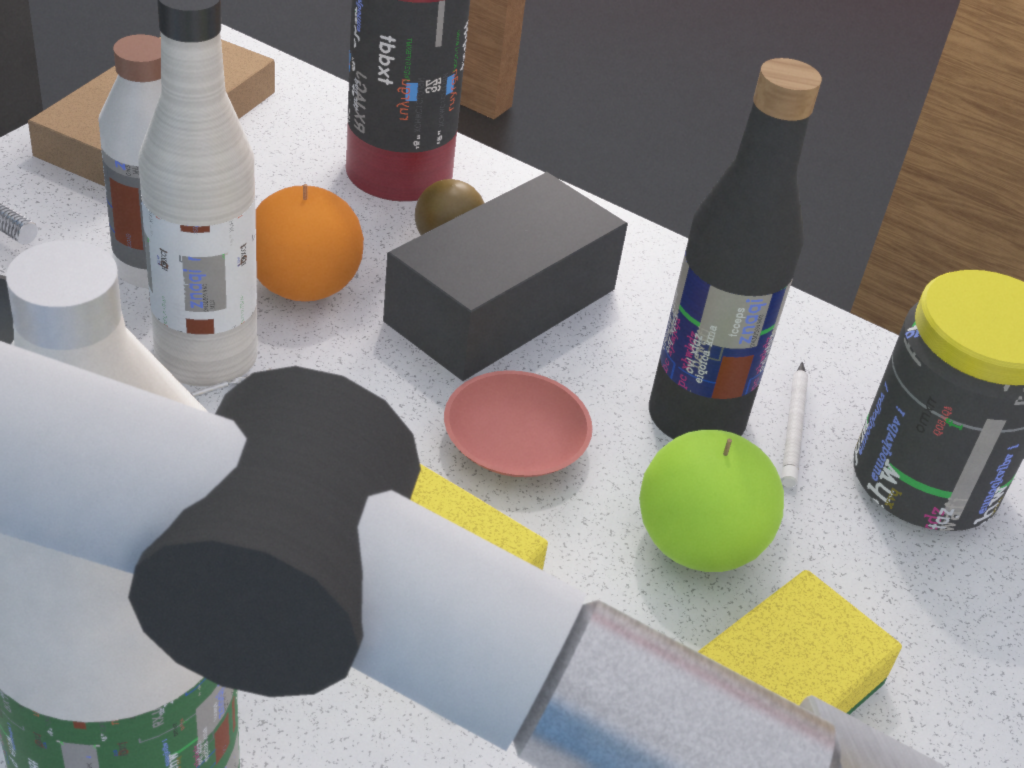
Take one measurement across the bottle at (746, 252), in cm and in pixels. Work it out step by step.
Real size ≈ 5.9 cm
Endpoints: (688, 238), (796, 265)
Apparent size = √((796 − 688)² + (265 − 238)²) = 111 px
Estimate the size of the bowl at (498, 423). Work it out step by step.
Real size ≈ 8.4 cm
Endpoints: (444, 423), (591, 423)
Apparent size = 591 − 444 = 147 px
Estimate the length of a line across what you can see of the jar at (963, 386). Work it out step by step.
Real size ≈ 14.5 cm
Endpoints: (911, 523), (1007, 276)
Apparent size = √((1007 − 911)² + (523 − 276)²) = 265 px
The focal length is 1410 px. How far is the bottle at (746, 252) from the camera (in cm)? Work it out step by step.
Distance from the camera = focal length × real size / apparent size = 1410 × 5.9 / 111 = 74.9 cm
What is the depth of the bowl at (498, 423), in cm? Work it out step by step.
Distance from the camera = focal length × real size / apparent size = 1410 × 8.4 / 147 = 80.6 cm
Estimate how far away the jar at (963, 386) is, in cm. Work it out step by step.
Distance from the camera = focal length × real size / apparent size = 1410 × 14.5 / 265 = 77.2 cm
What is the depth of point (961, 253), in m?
2.08
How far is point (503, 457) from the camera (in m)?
0.79
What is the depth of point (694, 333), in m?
0.77
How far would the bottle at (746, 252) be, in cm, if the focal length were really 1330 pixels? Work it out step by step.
Distance from the camera = focal length × real size / apparent size = 1330 × 5.9 / 111 = 70.7 cm
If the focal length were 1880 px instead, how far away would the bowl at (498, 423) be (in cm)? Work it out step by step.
Distance from the camera = focal length × real size / apparent size = 1880 × 8.4 / 147 = 107.4 cm
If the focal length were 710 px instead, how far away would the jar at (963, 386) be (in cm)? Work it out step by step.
Distance from the camera = focal length × real size / apparent size = 710 × 14.5 / 265 = 38.8 cm
